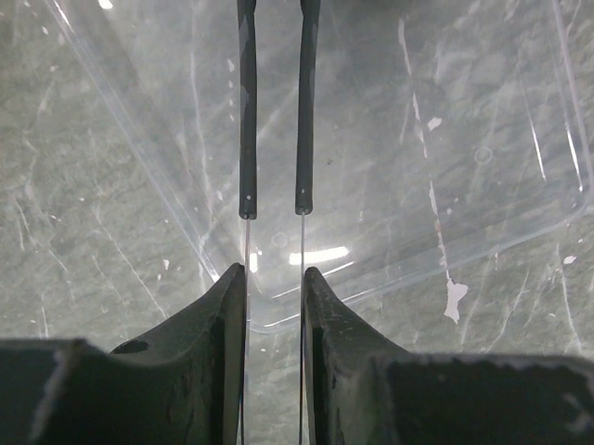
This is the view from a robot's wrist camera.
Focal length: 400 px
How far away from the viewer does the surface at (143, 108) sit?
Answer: Roughly 24.9 cm
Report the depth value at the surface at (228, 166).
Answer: Roughly 26.1 cm
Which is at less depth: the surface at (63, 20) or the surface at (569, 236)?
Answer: The surface at (63, 20)
